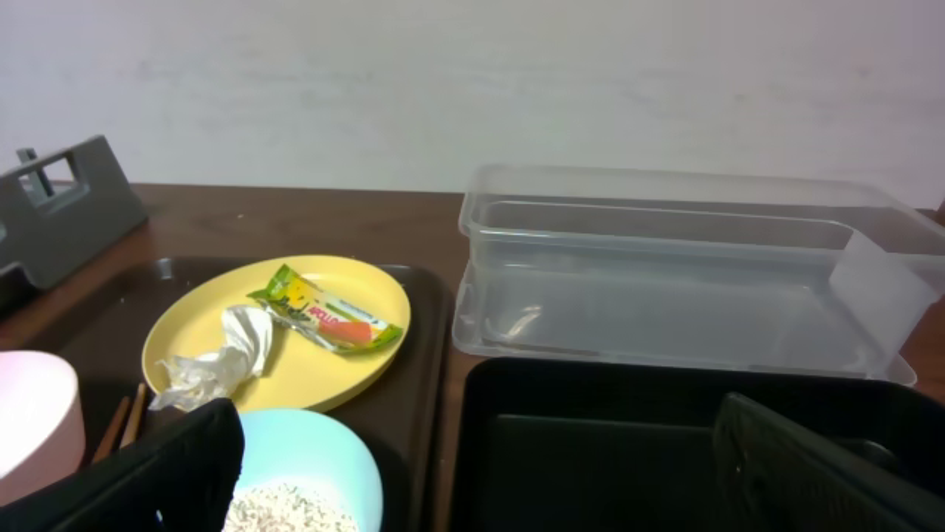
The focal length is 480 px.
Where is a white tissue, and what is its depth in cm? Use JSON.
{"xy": [208, 376], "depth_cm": 28.4}
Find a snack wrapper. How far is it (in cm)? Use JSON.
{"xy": [306, 309], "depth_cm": 38.2}
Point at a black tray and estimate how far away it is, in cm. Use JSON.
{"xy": [585, 457], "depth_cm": 27.8}
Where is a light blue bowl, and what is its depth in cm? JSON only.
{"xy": [306, 451], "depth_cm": 24.9}
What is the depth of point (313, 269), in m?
0.42
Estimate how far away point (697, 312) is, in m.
0.34
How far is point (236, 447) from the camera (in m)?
0.10
